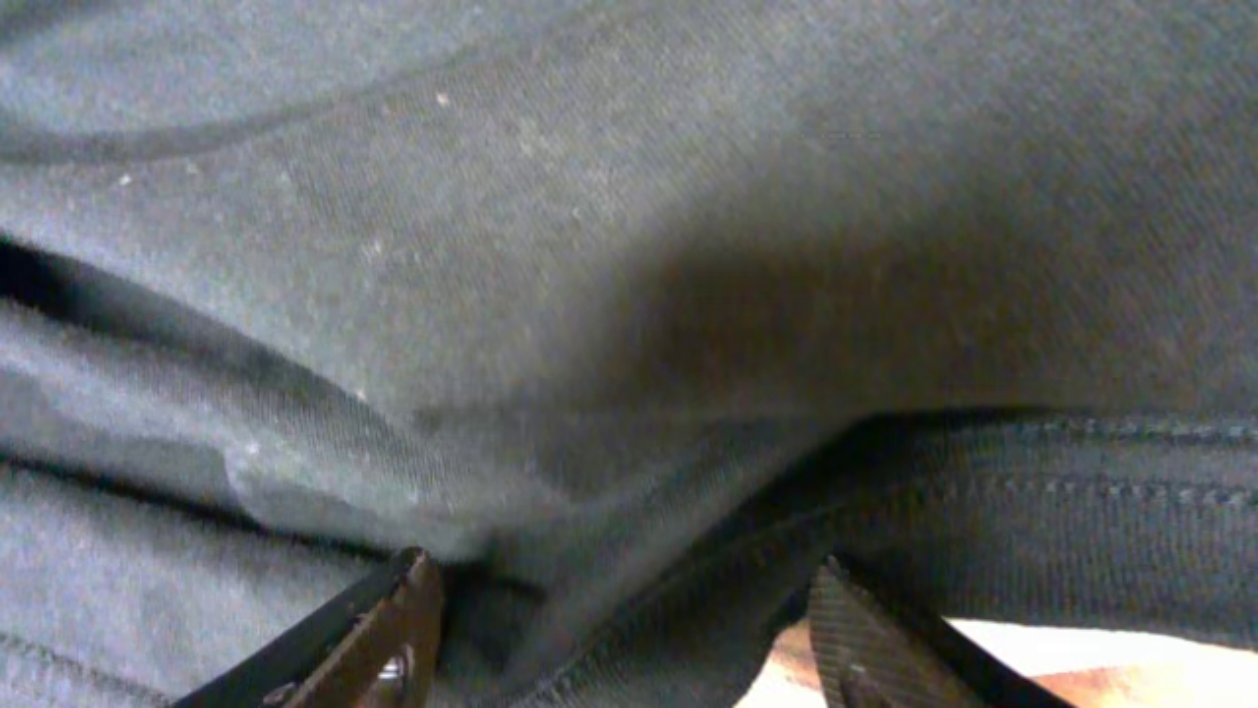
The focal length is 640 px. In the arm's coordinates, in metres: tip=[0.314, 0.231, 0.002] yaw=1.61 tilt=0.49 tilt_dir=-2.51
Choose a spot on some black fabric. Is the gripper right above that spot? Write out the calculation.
Black fabric: pixel (521, 382)
Going straight down, the gripper lands at: (622, 585)
Offset right in the image: about -0.010 m
Offset up in the image: about 0.030 m
Image right, in the arm's axes = (cos(yaw), sin(yaw)) = (cos(1.61), sin(1.61)) = (-0.039, 0.999)
Image up, in the arm's axes = (-sin(yaw), cos(yaw)) = (-0.999, -0.039)
Move = offset right * image right + offset up * image up = -0.010 * (-0.039, 0.999) + 0.030 * (-0.999, -0.039) = (-0.030, -0.011) m
New position = tip + move = (0.314, 0.231) + (-0.030, -0.011) = (0.284, 0.220) m
Length of the move = sqrt((-0.030)^2 + (-0.011)^2) = 0.032 m
Lined up (within 0.02 m)? 0.032 >= 0.02, so no
